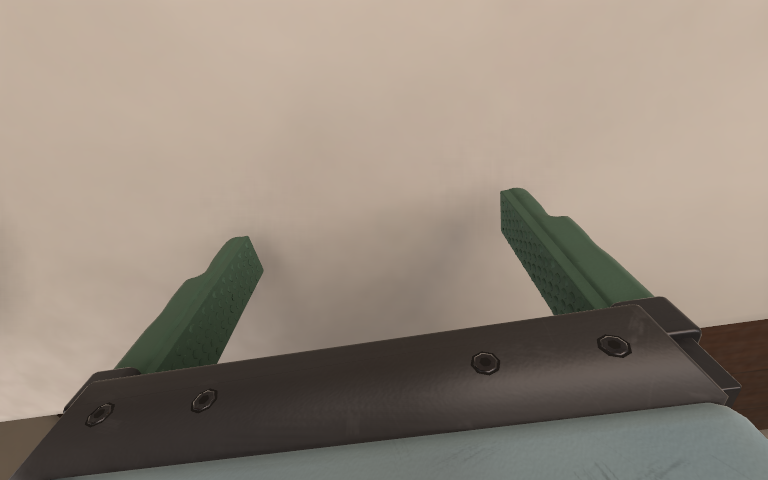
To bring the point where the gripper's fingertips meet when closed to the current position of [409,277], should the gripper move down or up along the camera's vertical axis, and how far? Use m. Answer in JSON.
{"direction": "down", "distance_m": 0.025}

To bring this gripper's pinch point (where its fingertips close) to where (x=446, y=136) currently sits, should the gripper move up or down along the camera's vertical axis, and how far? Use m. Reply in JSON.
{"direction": "up", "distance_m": 0.045}

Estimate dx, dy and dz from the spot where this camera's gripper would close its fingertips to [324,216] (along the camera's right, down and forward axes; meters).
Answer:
(-0.027, -0.009, 0.026)

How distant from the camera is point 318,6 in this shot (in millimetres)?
132

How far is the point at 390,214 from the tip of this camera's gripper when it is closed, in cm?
2.9

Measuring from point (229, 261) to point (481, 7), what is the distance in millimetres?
140

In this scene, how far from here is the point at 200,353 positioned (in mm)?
108

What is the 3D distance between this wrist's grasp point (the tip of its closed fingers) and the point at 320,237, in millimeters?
44

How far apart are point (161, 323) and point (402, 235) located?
4.53 inches

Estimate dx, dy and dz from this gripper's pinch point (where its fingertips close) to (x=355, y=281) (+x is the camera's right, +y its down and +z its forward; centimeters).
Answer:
(-1.3, 2.8, 4.8)

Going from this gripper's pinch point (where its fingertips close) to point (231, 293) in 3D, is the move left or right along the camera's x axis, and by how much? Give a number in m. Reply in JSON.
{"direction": "left", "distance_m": 0.054}

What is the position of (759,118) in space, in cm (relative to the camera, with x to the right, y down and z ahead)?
(17.1, -5.5, 15.5)

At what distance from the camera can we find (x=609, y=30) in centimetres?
13.7

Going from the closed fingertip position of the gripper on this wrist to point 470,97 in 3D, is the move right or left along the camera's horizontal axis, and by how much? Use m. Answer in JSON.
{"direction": "right", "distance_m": 0.042}

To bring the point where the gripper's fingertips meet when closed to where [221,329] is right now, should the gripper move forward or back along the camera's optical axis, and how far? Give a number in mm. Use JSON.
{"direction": "back", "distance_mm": 32}

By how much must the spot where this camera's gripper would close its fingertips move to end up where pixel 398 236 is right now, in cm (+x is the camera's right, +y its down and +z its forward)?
(1.2, 0.1, 3.2)

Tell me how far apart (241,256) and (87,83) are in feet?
0.327

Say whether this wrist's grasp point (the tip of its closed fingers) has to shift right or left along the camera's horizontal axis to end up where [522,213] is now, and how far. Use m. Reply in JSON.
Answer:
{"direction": "right", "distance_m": 0.054}

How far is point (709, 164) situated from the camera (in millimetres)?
166

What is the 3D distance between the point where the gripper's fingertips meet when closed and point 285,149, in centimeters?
5.8
